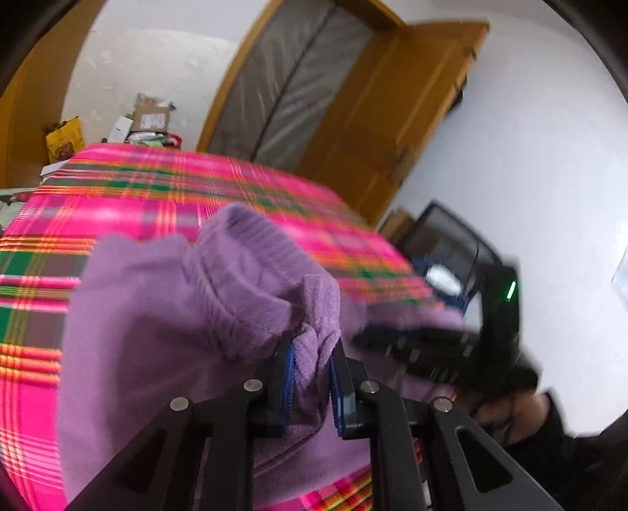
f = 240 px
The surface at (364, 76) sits 117.5 centimeters from the camera.
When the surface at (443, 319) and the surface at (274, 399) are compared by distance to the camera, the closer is the surface at (274, 399).
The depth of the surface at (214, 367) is 14.0 centimeters.
